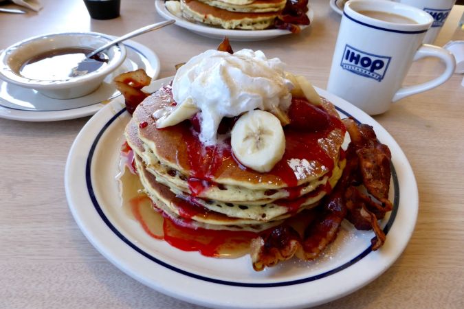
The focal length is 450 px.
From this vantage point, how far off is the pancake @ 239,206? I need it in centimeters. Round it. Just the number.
31
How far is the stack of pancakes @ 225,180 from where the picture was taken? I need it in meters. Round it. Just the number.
0.29
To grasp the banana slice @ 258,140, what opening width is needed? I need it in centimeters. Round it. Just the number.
3
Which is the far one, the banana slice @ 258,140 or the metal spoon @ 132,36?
metal spoon
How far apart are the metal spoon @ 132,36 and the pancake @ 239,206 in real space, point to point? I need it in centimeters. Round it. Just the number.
27
